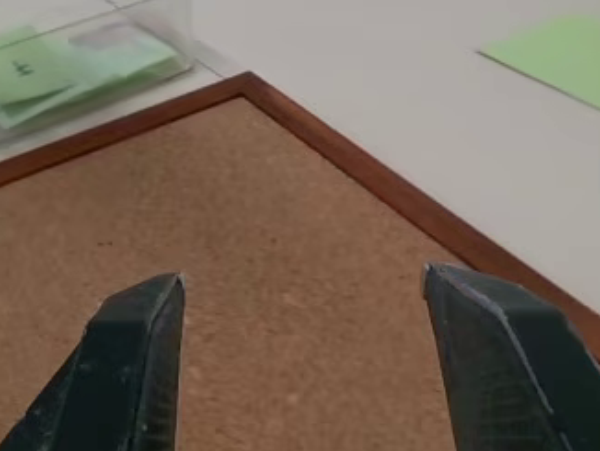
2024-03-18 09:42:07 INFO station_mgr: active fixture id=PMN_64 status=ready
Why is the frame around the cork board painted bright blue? The frame isn't bright blue; it's reddish-brown.
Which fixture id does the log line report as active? The log line gives the active fixture id as PMN_64.
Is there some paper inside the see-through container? Yes, there is.
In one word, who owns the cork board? Unknown
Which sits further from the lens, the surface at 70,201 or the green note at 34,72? the green note at 34,72
